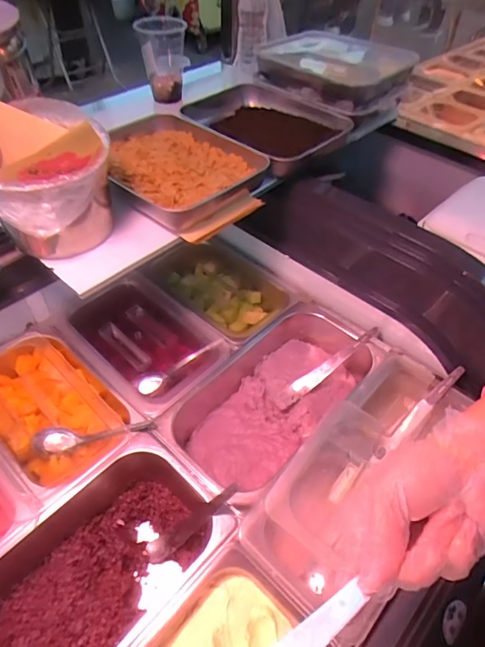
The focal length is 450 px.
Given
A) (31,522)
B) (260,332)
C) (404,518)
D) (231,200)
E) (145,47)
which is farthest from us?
(145,47)

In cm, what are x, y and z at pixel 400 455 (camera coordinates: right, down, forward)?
(11.2, 9.3, 31.6)

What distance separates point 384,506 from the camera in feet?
0.99

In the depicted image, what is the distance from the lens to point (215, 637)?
1.483 ft

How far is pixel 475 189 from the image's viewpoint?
757 millimetres

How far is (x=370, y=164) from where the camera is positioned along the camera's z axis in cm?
89.0

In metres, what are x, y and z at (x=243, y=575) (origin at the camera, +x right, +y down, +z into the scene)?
(0.001, 0.270, 0.480)

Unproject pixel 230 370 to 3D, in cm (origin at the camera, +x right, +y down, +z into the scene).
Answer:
(-2.0, 7.5, 70.6)

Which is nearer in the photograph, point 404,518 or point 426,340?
point 404,518

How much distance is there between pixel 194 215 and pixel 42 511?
392 mm

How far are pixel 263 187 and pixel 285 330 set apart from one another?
231mm

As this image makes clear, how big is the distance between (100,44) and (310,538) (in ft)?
9.03

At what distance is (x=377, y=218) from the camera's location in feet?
2.12

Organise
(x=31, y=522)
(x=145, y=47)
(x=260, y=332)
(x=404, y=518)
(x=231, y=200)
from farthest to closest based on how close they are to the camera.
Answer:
(x=145, y=47) > (x=260, y=332) > (x=231, y=200) > (x=31, y=522) > (x=404, y=518)

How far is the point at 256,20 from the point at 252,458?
0.78 m

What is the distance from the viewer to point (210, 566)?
0.48 metres

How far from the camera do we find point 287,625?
0.46 metres

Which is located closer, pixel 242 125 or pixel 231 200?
pixel 231 200

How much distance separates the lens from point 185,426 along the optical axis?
0.65 m

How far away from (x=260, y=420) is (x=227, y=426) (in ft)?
0.16

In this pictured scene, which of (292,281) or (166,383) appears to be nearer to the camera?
(166,383)

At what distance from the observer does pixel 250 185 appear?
62.4 cm

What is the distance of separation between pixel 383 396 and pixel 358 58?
1.926 ft
